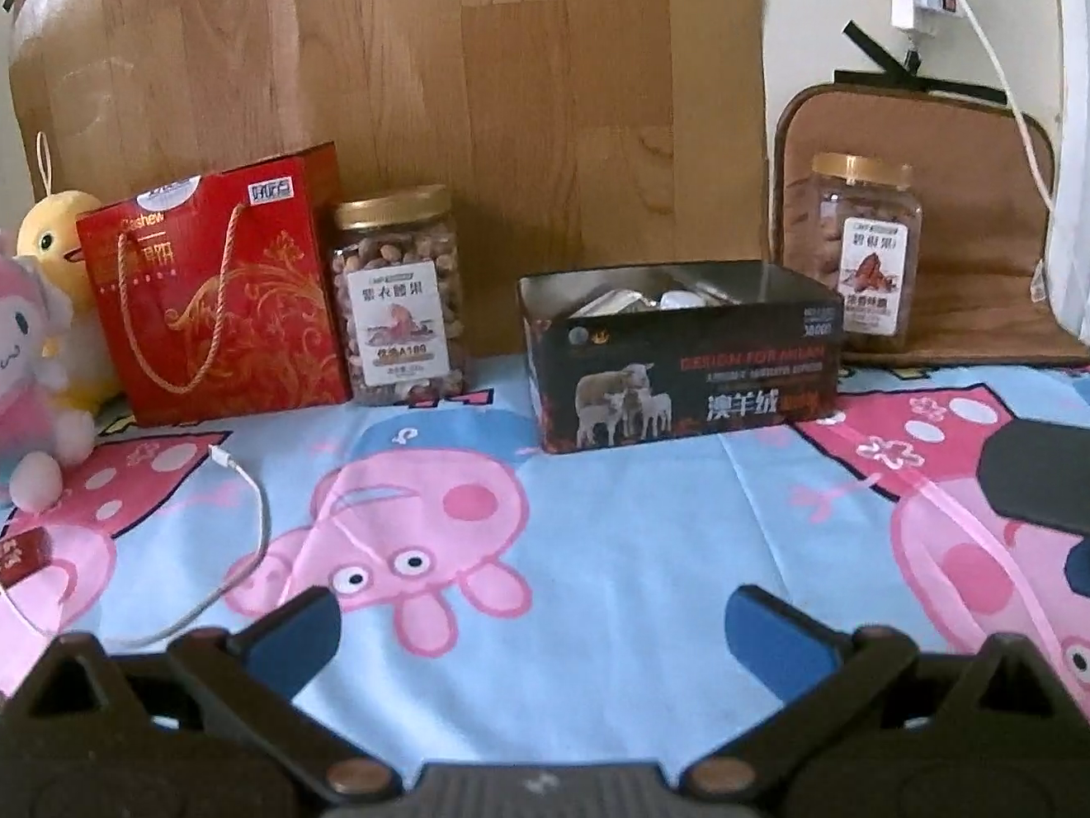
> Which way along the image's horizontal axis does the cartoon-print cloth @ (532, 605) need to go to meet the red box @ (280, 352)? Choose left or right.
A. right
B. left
B
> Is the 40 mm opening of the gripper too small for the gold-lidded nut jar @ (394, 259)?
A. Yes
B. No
A
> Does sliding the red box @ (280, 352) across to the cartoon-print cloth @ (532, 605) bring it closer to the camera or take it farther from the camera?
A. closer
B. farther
A
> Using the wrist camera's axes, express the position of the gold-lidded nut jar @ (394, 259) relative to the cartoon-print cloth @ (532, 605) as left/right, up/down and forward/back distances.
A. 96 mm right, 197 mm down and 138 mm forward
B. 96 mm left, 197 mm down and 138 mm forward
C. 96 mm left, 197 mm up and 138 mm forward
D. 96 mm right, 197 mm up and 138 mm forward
C
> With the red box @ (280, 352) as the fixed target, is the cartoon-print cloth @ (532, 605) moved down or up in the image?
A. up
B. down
A
